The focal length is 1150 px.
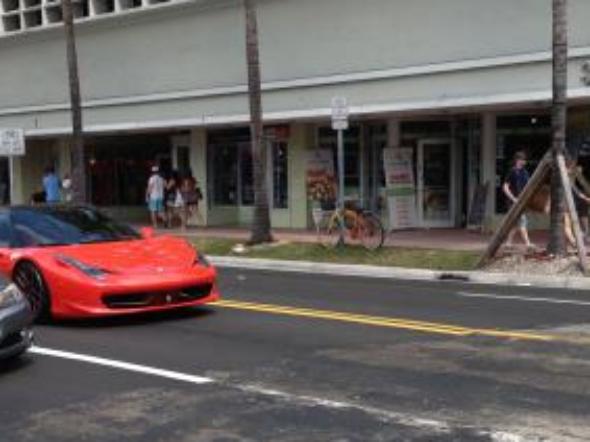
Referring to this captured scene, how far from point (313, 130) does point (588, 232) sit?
9365 mm

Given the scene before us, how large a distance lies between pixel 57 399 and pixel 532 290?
9253 millimetres

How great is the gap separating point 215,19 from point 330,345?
21.0m

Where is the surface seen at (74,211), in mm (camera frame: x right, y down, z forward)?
(-2742, -110, 14363)

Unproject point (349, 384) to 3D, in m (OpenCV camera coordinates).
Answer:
(0.43, 1.31, 9.15)

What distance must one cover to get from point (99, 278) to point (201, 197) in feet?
66.3

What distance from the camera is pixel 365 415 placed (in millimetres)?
8009

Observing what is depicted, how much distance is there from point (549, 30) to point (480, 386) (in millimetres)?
15829

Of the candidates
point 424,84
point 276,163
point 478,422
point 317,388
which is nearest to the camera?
point 478,422

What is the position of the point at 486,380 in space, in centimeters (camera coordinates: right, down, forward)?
(153, 127, 912)

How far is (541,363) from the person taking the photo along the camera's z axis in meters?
9.81

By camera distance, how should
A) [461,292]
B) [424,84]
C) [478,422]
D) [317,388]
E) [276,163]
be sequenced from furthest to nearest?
[276,163] > [424,84] > [461,292] > [317,388] > [478,422]

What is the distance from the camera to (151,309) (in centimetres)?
1303

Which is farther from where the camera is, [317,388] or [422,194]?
[422,194]

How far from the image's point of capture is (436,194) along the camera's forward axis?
27.9 metres

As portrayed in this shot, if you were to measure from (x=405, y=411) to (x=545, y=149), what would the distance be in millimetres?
18267

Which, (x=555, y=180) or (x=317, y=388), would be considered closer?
(x=317, y=388)

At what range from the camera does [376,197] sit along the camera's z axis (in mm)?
28941

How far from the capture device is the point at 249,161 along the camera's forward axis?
32.3 metres

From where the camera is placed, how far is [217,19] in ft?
102

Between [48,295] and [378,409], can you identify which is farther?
[48,295]

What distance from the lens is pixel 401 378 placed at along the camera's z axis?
30.6 feet

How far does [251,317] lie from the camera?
13406 millimetres
